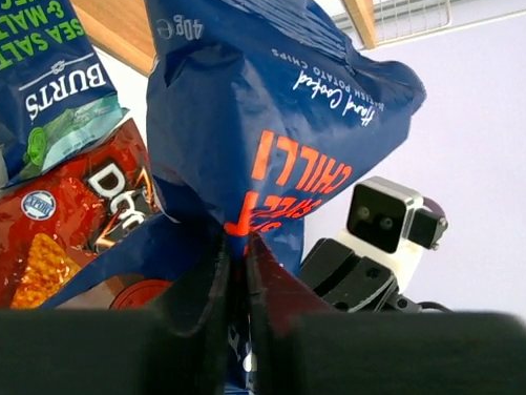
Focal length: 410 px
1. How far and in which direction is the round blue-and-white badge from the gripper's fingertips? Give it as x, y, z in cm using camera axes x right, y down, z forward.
-15.6, -0.8, 15.9
